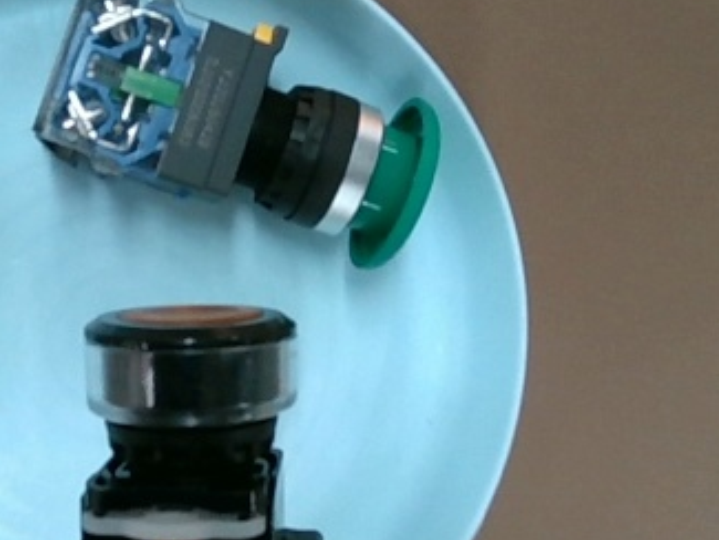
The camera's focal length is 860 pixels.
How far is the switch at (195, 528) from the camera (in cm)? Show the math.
Real size ~ 2.8 cm
Endpoints: (83, 526), (273, 530)
Size in the image = sqrt((273 - 83)**2 + (530 - 526)**2) = 190 px
Depth = focal length * real size / size in the image = 860 * 2.8 / 190 = 12.7 cm
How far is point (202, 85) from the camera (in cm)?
16.3
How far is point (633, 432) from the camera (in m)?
0.224
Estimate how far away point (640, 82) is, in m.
0.217
